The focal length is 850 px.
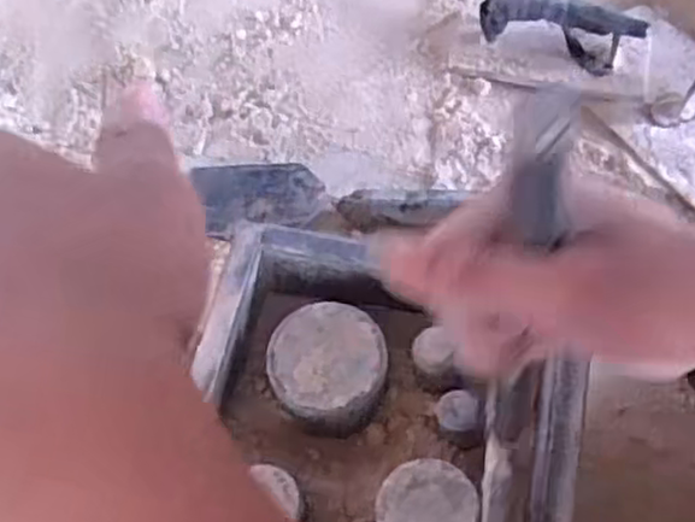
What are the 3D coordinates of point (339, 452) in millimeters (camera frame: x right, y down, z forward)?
(-5, 123, 545)

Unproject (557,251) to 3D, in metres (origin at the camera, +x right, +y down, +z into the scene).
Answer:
(0.067, -0.003, 0.272)

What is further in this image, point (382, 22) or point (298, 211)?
point (382, 22)

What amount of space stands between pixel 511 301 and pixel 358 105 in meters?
0.521

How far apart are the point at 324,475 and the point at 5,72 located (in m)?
0.496

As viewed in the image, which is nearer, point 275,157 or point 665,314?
point 665,314

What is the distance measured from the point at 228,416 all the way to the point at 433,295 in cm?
30.6

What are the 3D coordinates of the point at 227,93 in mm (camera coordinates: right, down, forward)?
(-109, -152, 772)

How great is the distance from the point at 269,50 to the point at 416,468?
45.5cm

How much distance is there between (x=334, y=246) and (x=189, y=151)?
23.9 cm

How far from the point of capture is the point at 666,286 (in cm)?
27.2

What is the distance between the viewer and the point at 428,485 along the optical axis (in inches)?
19.24

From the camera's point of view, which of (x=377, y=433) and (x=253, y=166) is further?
(x=253, y=166)

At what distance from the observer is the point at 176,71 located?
78.5 centimetres

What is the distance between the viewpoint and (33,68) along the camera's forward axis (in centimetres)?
78.8

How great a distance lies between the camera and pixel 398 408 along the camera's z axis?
0.553 metres

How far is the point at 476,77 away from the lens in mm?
772

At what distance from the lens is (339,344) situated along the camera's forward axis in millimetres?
530

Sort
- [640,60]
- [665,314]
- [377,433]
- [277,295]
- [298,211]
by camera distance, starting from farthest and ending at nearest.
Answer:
[640,60] → [298,211] → [277,295] → [377,433] → [665,314]

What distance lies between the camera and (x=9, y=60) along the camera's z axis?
2.584 ft

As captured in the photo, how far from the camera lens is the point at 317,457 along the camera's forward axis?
0.543m

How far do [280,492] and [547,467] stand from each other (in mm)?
155

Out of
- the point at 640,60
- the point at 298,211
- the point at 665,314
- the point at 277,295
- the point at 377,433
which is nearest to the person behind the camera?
the point at 665,314
